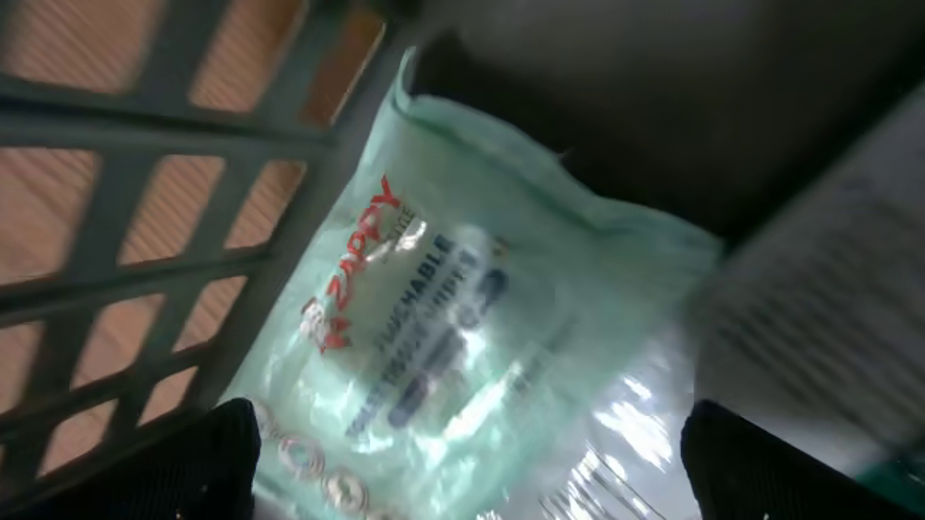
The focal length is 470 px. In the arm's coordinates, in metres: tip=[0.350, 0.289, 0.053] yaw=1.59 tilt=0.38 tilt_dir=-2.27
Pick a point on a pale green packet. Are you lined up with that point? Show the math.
Pale green packet: at (463, 275)
Spot straight below the gripper: (478, 396)
Offset right in the image ≈ -0.003 m
Offset up in the image ≈ 0.029 m
Image right, in the arm's axes = (cos(yaw), sin(yaw)) = (cos(1.59), sin(1.59)) = (-0.019, 1.000)
Image up, in the arm's axes = (-sin(yaw), cos(yaw)) = (-1.000, -0.019)
Move = offset right * image right + offset up * image up = -0.003 * (-0.019, 1.000) + 0.029 * (-1.000, -0.019) = (-0.029, -0.004) m
Goal = tip + move = (0.350, 0.289) + (-0.029, -0.004) = (0.321, 0.285) m
Length of the move = sqrt((-0.029)^2 + (-0.004)^2) = 0.029 m
Lined up (within 0.02 m)? 0.029 >= 0.02, so no
